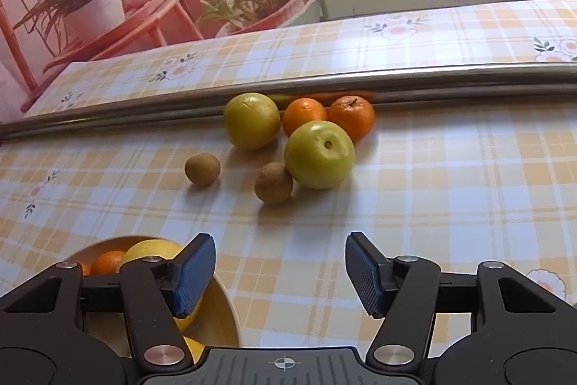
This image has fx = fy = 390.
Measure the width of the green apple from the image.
4.7cm.
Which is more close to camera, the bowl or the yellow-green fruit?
The bowl.
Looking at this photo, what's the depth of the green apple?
25.3cm.
